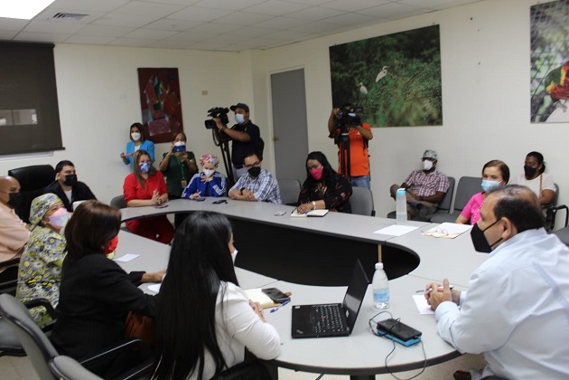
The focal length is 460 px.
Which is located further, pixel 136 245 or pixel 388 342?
pixel 136 245

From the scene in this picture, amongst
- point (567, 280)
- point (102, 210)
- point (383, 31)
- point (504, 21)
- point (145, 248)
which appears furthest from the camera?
point (383, 31)

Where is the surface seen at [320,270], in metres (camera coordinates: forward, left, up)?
(3.44, -0.27, -0.60)

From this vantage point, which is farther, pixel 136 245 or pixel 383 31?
pixel 383 31

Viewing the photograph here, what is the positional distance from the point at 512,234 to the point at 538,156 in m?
3.34

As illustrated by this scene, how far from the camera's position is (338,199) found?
3973 mm

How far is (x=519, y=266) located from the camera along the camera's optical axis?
1419 millimetres

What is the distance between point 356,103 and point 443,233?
3.53 metres

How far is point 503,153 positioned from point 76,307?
14.7 ft

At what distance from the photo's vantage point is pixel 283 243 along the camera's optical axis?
3.64 metres

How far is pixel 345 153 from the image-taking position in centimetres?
524

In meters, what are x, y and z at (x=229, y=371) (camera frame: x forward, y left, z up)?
(1.51, 0.18, -0.59)

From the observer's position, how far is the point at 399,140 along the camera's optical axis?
227 inches

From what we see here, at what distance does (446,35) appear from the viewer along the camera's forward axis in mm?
5156

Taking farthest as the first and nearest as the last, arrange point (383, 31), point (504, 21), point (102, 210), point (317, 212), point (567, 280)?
point (383, 31), point (504, 21), point (317, 212), point (102, 210), point (567, 280)

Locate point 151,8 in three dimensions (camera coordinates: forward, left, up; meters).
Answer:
(4.37, 1.26, 1.71)

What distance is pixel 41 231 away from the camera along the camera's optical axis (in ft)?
8.10

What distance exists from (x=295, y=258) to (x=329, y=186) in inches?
31.0

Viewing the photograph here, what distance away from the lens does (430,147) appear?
5.49 m

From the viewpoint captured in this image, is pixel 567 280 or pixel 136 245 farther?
pixel 136 245

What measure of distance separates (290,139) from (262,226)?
3.64m

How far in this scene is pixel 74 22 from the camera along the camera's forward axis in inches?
185

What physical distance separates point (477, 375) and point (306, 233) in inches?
74.0
